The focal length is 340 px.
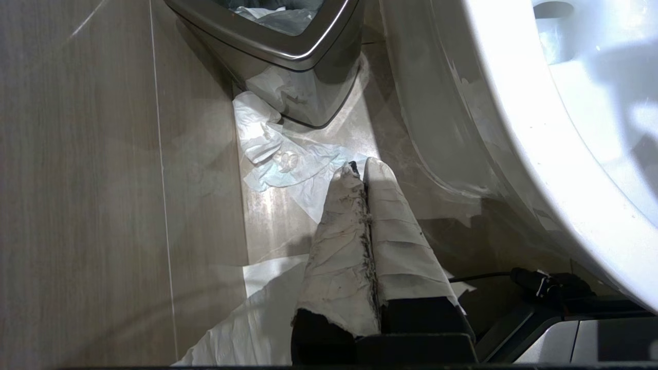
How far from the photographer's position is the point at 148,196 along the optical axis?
355 millimetres

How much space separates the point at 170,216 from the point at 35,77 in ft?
0.653

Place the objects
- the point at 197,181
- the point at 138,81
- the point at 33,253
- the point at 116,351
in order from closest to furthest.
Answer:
the point at 33,253, the point at 116,351, the point at 138,81, the point at 197,181

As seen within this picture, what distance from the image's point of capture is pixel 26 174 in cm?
21.7

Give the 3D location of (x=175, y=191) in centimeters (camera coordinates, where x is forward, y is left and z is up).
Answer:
(41.1, 19.3, -0.2)

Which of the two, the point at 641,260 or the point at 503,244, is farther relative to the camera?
the point at 503,244

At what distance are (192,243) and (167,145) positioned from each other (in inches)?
5.15

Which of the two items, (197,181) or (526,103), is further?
(197,181)

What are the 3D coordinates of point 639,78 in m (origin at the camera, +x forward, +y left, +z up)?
(0.384, -0.355, 0.129)

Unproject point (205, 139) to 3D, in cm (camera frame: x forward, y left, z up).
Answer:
(52.2, 19.7, 8.1)

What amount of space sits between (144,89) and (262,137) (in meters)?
0.273

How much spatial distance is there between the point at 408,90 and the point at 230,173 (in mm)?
375

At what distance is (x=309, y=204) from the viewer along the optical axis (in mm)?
648

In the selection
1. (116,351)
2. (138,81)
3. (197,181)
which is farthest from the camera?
(197,181)

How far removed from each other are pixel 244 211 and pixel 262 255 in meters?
0.093

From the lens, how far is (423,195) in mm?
652

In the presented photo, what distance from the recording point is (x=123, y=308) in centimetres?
29.6

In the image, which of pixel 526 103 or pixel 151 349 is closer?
pixel 526 103

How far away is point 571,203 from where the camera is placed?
232 mm

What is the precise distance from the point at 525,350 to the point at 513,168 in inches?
9.54

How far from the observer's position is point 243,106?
2.093 feet

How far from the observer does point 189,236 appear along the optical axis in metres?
0.436

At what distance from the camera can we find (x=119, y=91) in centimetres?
32.7
